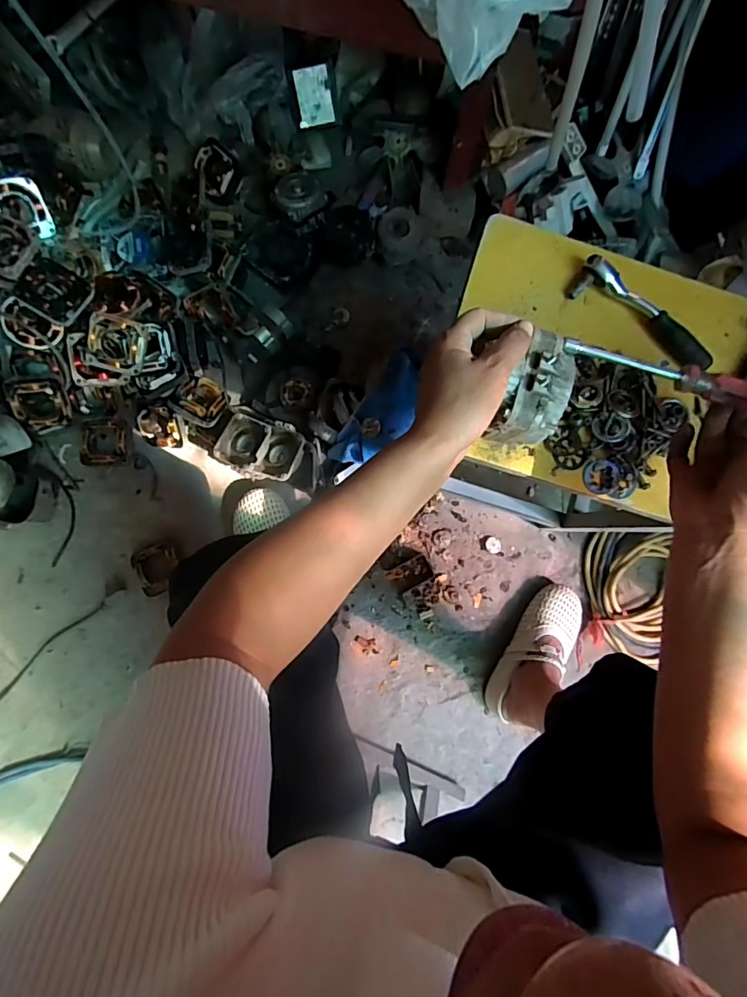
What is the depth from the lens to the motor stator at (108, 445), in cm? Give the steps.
Opposite edges: (81, 442), (130, 442)
Real size across the line of sight: about 8.7 cm
Apparent size = 130 - 81 = 49 px
Focal length: about 480 px
Depth = focal length * real size / apparent size = 480 * 8.7 / 49 = 85.2 cm
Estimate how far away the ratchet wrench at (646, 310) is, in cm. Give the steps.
Opposite edges: (575, 276), (713, 361)
Real size across the line of sight: about 15.3 cm
Apparent size = sqrt((713 - 575)^2 + (361 - 276)^2) = 162 px
Depth = focal length * real size / apparent size = 480 * 15.3 / 162 = 45.3 cm
